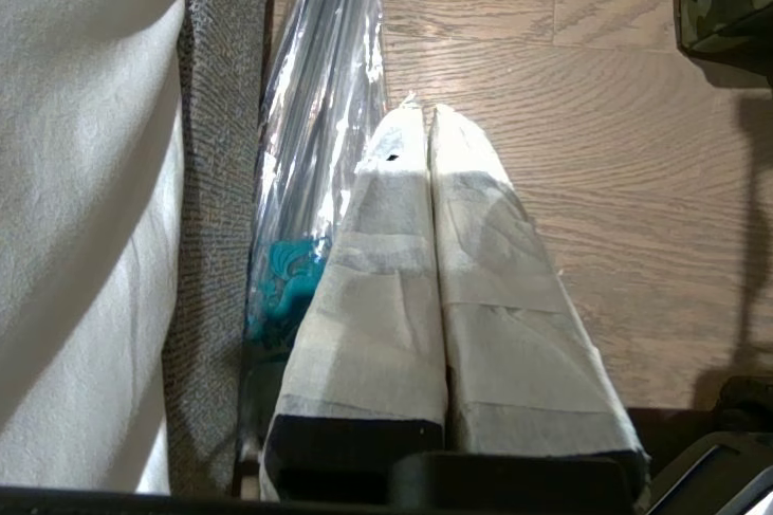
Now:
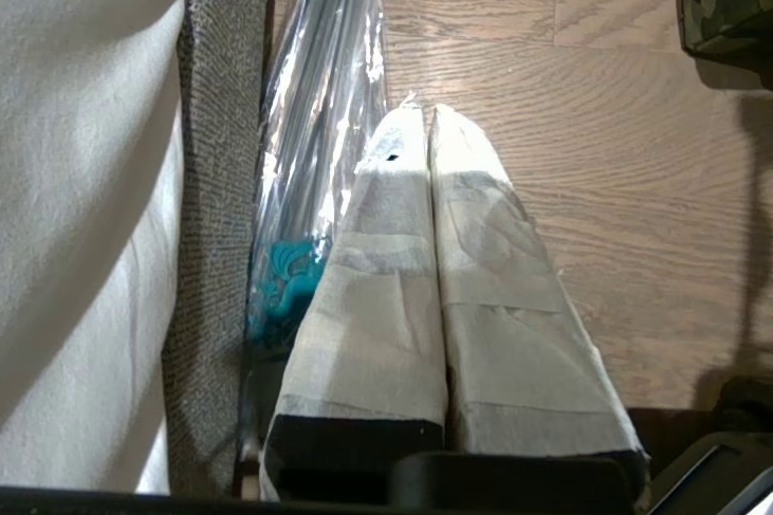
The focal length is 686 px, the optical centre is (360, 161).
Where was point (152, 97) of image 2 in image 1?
[153, 97]
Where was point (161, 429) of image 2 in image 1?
[161, 429]
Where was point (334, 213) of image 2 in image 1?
[334, 213]
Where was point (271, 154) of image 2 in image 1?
[270, 154]
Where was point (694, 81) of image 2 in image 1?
[692, 81]
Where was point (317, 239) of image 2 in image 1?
[317, 239]
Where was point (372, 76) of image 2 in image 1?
[372, 76]
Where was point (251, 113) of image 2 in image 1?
[250, 113]
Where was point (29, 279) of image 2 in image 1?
[30, 278]
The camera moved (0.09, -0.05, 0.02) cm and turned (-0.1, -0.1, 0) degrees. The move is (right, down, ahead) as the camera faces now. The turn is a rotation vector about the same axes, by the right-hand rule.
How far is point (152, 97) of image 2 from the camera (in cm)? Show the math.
Match in image 1: (153, 97)
Lens distortion: small
Without the rotation = (153, 97) rotated by (0.1, 0.1, 0) degrees = (154, 96)
Disparity in x = 154 - 152 = 2 px, too small to triangulate
Depth by eye ≈ 25.5 cm
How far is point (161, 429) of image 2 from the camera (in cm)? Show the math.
Match in image 1: (161, 429)
Lens distortion: small
Without the rotation = (161, 429) rotated by (0.1, 0.1, 0) degrees = (162, 427)
Disparity in y = 427 - 429 = -2 px, too small to triangulate
Depth by eye ≈ 27.0 cm
